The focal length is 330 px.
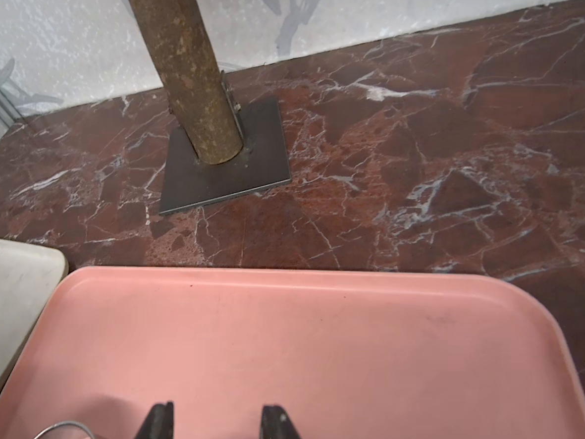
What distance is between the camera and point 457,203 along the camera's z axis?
291mm

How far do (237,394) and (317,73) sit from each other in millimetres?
355

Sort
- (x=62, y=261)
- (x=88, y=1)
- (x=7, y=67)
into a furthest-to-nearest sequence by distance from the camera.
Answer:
(x=7, y=67), (x=88, y=1), (x=62, y=261)

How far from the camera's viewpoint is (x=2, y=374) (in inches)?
9.47

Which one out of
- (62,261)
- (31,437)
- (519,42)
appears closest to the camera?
(31,437)

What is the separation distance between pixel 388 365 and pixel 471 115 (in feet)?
0.750

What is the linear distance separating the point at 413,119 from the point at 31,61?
24.96 inches

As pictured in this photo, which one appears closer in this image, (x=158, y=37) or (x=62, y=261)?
(x=158, y=37)

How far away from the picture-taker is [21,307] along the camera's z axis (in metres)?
0.291

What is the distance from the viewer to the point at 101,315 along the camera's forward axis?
10.76 inches

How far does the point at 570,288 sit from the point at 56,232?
1.513 ft

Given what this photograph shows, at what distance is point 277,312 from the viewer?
253 mm

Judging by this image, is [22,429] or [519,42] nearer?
[22,429]

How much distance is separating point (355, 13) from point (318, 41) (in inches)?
2.11

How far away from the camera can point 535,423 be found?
20.1 centimetres

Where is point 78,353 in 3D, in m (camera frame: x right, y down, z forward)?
(-0.185, 0.109, 0.254)

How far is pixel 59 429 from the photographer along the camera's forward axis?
195 millimetres

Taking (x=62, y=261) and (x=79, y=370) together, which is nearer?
(x=79, y=370)

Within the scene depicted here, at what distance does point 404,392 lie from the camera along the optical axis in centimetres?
21.4

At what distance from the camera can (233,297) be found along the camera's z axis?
0.266m

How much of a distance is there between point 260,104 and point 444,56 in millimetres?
197

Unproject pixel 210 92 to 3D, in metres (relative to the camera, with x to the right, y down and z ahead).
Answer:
(-0.078, -0.110, 0.306)

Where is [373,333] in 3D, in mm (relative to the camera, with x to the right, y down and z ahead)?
(49, 70, 237)
